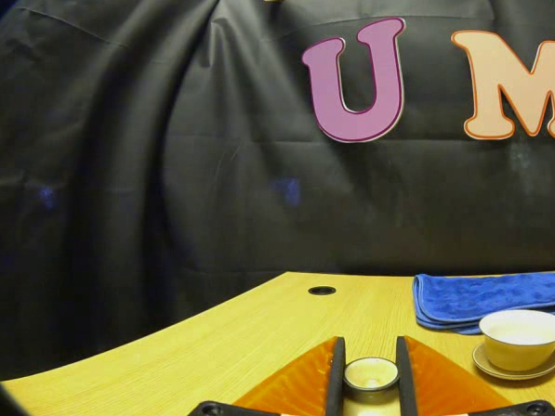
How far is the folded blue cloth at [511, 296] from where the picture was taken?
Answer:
12 inches
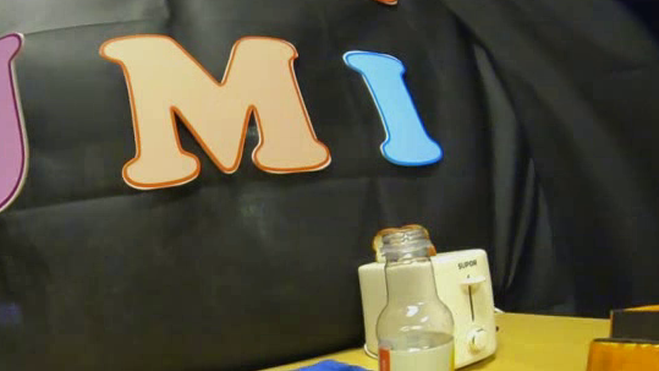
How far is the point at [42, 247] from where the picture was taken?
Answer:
17 inches
